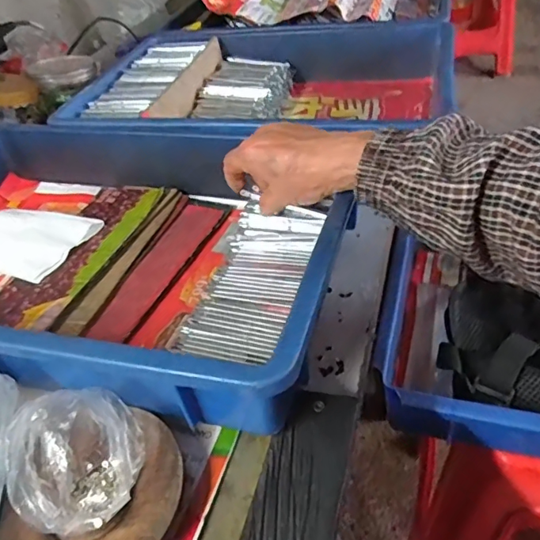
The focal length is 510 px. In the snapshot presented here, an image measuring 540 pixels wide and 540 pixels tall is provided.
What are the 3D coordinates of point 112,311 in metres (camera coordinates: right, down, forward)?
(-0.126, 0.033, 0.410)

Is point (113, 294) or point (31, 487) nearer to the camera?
point (31, 487)

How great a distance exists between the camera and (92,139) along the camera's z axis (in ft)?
1.802

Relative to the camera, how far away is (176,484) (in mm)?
303

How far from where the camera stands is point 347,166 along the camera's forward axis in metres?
0.368

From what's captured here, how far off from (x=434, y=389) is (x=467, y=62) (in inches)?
96.22

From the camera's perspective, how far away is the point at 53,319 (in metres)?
0.401

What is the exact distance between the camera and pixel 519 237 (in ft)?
1.012

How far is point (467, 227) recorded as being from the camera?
32.0cm

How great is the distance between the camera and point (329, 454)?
309 mm

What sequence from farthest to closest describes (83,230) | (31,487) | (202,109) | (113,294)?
(202,109) > (83,230) > (113,294) > (31,487)

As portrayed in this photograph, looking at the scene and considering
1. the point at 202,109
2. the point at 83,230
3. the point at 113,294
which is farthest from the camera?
the point at 202,109

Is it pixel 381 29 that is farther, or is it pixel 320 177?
pixel 381 29

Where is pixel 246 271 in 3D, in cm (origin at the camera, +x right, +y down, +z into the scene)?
(-2.0, 0.2, 44.1)

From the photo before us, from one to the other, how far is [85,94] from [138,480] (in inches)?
19.85

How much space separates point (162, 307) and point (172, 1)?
1120mm

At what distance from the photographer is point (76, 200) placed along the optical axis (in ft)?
1.844

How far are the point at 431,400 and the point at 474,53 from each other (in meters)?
2.462

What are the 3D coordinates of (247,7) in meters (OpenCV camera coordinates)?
(-0.034, -0.397, 0.772)

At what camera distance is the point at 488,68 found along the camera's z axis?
2457 millimetres

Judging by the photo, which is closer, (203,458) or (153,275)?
(203,458)

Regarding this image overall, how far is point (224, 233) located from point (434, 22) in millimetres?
431

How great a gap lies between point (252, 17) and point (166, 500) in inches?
27.07
